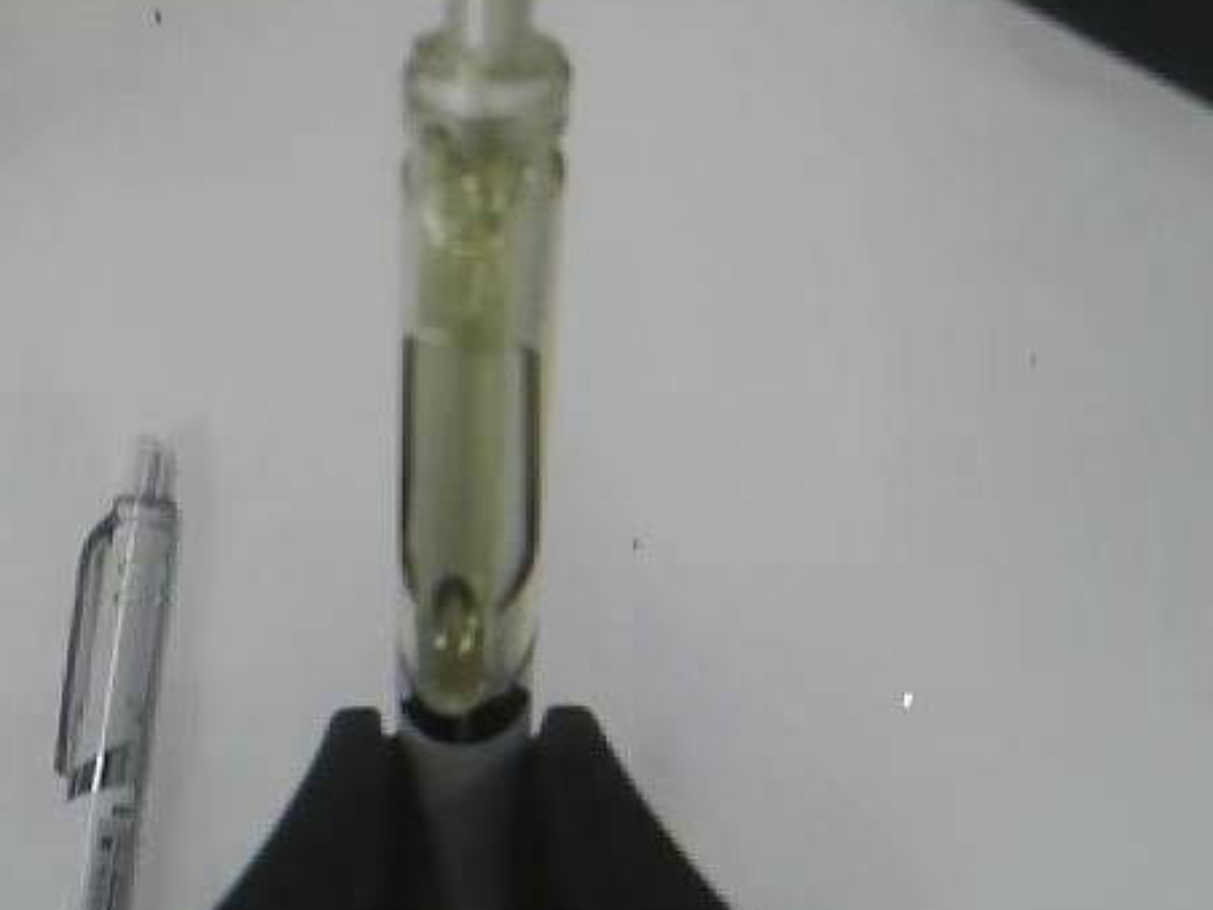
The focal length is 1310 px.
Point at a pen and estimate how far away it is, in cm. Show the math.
Pixel: (124, 575)
Endpoints: (58, 757), (146, 768)
Size in the image = sqrt((146 - 58)^2 + (768 - 757)^2) = 89 px
True size ≈ 1.5 cm
Distance = focal length * true size / size in the image = 1310 * 1.5 / 89 = 22.1 cm
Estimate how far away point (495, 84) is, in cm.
8.3
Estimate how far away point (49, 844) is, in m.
0.23
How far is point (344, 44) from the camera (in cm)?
26.2
